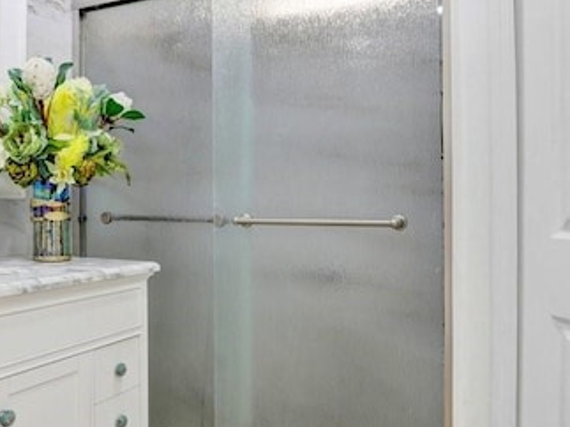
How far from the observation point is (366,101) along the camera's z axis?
1.73 m

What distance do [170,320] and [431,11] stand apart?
52.4 inches

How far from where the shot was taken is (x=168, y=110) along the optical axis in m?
2.04

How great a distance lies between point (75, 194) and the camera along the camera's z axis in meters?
2.15

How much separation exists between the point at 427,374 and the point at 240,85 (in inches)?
42.3

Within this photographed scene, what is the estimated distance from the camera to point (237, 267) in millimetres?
1915

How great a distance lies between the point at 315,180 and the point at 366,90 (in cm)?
31

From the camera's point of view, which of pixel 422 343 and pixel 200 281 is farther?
pixel 200 281

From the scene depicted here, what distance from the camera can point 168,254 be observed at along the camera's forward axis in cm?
205

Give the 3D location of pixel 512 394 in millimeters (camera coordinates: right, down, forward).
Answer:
(528, 421, 1366)

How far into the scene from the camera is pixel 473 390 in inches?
57.5

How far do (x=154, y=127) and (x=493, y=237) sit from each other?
48.7 inches

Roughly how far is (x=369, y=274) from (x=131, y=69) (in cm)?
116

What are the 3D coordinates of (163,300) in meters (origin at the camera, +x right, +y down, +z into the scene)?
(-0.44, 0.31, 2.06)

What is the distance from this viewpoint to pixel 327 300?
70.5 inches

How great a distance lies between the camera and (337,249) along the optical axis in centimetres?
177

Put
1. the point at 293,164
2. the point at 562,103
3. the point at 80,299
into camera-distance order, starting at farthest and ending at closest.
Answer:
1. the point at 293,164
2. the point at 80,299
3. the point at 562,103

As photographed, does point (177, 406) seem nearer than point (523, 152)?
No

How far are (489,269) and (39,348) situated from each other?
1.10 meters

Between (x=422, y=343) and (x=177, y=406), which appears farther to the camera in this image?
(x=177, y=406)

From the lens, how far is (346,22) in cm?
174

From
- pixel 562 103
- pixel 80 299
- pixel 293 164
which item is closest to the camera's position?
pixel 562 103

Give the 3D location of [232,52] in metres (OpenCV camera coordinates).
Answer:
(-0.18, -0.54, 1.91)
